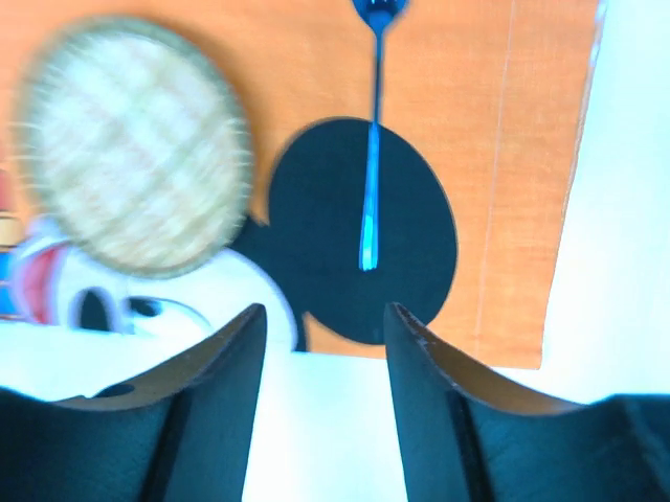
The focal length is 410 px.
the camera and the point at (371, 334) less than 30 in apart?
Yes.
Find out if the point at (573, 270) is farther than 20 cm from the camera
Yes.
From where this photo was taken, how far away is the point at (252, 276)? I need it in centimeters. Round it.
32 cm.
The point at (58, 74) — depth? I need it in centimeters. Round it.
30 cm.
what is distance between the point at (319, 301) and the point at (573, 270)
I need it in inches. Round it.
7 in.
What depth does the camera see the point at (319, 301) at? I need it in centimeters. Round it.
32 cm.
